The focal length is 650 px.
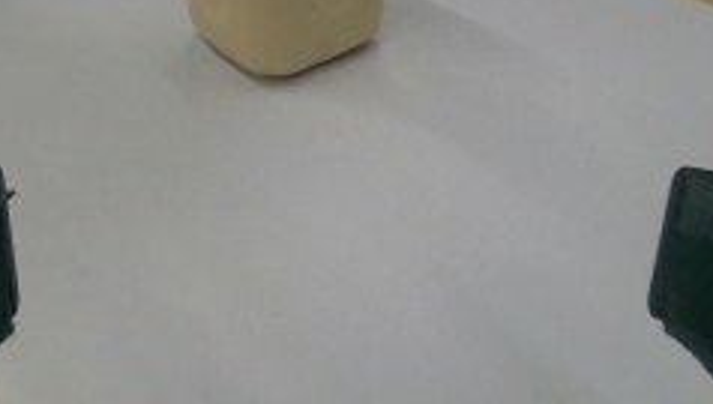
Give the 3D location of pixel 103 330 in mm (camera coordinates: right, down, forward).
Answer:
(-82, 42, 206)

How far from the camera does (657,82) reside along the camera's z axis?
32.2cm

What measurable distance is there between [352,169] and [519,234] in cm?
6.9

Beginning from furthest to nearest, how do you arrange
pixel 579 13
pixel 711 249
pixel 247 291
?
1. pixel 579 13
2. pixel 247 291
3. pixel 711 249

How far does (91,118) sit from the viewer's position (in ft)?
0.935

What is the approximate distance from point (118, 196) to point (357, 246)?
0.097 meters

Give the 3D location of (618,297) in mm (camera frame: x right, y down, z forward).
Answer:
(84, 30, 227)

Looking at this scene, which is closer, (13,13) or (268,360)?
(268,360)

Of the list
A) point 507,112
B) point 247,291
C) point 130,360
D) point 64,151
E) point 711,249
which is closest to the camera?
point 711,249

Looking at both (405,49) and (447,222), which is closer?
(447,222)

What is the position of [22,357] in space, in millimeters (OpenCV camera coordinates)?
(-104, 49, 197)

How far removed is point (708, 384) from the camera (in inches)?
8.10

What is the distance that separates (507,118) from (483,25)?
85 millimetres

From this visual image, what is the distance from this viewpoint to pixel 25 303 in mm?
211

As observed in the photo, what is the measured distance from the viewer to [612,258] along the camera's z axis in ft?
0.785

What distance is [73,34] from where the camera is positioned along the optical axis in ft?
1.110

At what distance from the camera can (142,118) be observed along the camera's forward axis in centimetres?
28.7

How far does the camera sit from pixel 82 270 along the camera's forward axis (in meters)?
0.222

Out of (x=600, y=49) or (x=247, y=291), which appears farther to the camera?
(x=600, y=49)

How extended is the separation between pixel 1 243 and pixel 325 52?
0.819ft

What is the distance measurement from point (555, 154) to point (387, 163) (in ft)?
0.229

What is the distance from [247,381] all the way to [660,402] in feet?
0.386

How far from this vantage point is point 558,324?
21.8cm
